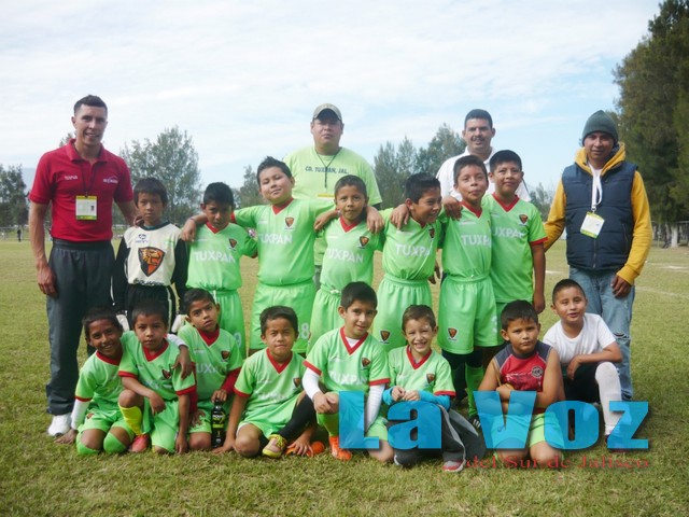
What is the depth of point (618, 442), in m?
2.998
